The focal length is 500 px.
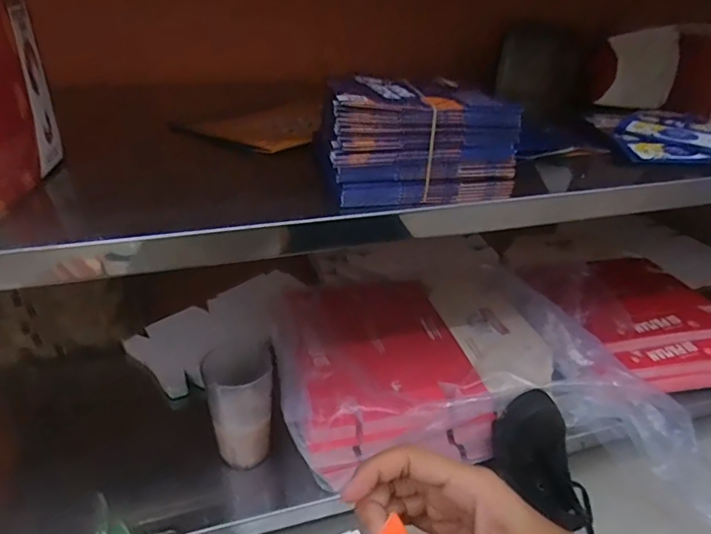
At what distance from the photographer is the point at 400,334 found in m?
0.73

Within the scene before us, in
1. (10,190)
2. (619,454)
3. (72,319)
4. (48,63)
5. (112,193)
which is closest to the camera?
(10,190)

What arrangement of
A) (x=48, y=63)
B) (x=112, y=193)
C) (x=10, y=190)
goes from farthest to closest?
(x=112, y=193), (x=48, y=63), (x=10, y=190)

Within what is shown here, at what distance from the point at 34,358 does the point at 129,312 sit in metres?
0.15

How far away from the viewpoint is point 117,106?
57.0 cm

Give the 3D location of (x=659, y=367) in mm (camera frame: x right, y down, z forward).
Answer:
(460, 153, 763)

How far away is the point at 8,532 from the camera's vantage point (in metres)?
0.61

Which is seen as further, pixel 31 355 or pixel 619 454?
pixel 31 355

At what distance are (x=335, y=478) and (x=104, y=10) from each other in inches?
22.71

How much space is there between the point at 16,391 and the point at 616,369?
34.62 inches

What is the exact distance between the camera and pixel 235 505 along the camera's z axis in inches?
26.55

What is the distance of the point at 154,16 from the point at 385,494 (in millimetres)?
558

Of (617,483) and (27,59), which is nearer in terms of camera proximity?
(27,59)

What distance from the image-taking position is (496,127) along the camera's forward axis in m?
0.44

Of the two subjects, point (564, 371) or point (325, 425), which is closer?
point (325, 425)

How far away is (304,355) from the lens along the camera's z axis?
680 millimetres

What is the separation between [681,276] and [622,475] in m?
0.77

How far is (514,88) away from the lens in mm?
897

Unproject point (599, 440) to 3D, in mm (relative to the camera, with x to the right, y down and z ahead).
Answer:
(330, 235, 682)

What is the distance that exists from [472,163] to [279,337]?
15.85 inches

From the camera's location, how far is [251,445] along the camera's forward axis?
61.0 cm

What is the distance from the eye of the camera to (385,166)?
429mm

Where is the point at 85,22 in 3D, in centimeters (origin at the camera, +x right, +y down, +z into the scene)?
(-28.8, -26.1, 53.8)
